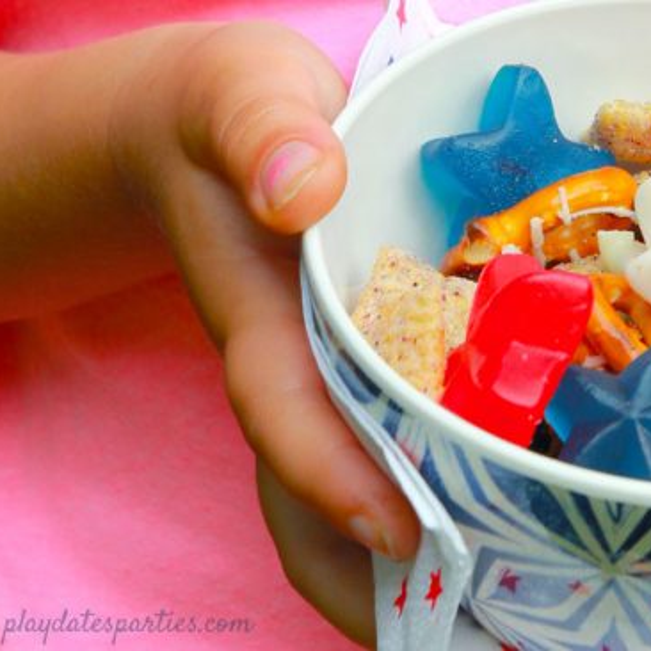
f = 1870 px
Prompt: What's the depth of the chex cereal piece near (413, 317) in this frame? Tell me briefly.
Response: Somewhere near 26.0 centimetres.

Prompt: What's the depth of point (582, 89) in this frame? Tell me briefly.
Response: Somewhere near 32.1 centimetres.

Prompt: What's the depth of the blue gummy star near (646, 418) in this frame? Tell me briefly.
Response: Somewhere near 24.6 centimetres.

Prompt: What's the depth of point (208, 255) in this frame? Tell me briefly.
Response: Somewhere near 32.0 centimetres.

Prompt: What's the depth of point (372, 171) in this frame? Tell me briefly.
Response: Somewhere near 29.4 centimetres.

